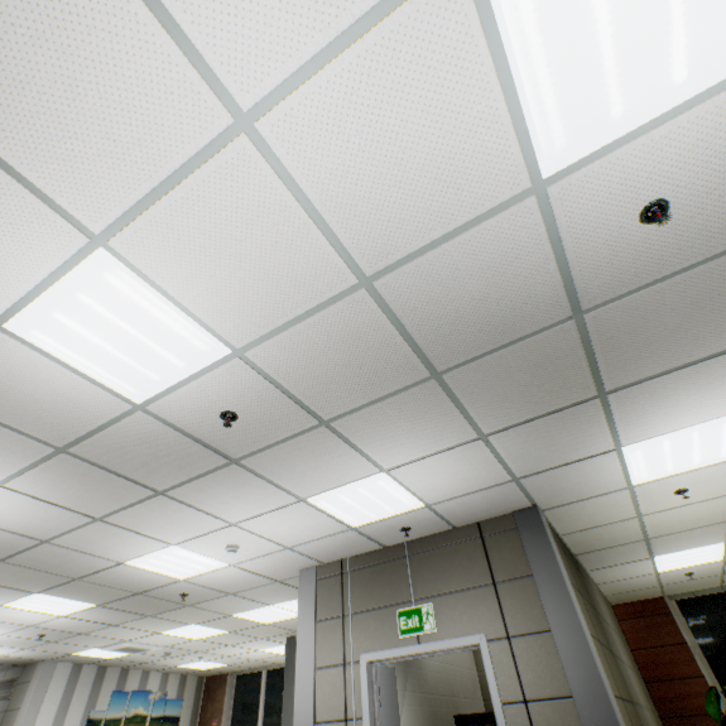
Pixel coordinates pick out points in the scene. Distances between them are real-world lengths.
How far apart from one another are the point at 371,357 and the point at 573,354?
1.44m

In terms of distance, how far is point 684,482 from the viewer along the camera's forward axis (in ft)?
15.0

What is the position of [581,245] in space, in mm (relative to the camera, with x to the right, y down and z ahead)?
(1206, -652, 2254)

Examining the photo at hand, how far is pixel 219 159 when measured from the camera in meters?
1.79

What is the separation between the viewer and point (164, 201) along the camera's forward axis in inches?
75.1

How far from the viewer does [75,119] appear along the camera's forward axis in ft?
5.35

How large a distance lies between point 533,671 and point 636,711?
2391 mm

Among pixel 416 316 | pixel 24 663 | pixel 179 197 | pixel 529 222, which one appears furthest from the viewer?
pixel 24 663

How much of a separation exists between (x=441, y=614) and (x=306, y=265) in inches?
171

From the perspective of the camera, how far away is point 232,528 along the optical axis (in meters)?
4.74

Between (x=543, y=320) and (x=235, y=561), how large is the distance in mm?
5081

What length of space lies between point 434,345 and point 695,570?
7785 millimetres

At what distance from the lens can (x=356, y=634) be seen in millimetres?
5028

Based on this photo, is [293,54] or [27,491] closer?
[293,54]

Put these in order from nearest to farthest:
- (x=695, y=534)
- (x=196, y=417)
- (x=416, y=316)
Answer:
(x=416, y=316) < (x=196, y=417) < (x=695, y=534)

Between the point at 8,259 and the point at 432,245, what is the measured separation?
2.25m

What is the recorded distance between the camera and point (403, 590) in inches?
198

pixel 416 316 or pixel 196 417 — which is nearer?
pixel 416 316

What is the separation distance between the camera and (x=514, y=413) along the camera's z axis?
340 cm

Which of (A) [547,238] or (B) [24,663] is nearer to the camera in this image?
(A) [547,238]

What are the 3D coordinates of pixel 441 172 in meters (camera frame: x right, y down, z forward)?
(0.37, -0.90, 1.90)

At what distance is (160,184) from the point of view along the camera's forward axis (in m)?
1.86

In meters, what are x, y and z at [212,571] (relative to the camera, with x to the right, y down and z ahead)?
(-2.16, 2.98, 5.80)
